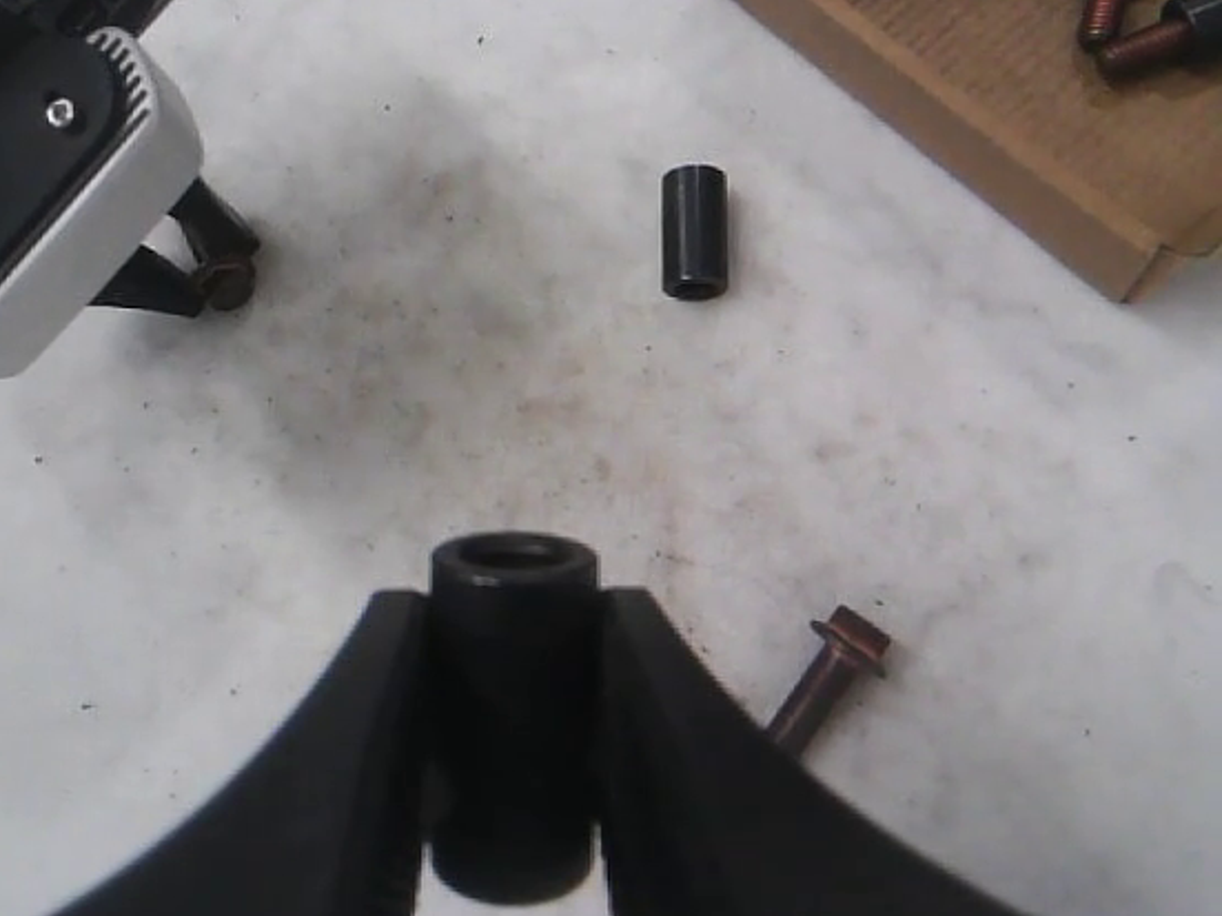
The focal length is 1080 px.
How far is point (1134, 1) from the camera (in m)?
0.29
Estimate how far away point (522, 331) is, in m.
0.31
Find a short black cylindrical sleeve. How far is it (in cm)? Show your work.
Position in the image: (513, 770)
Opposite edges: (515, 533), (515, 903)
Size in the image = 903 − 533 = 370 px
Real size ≈ 3.8 cm
Depth = focal length × real size ÷ size in the image = 1080 × 3.8 ÷ 370 = 11.1 cm
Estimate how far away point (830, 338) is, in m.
0.29
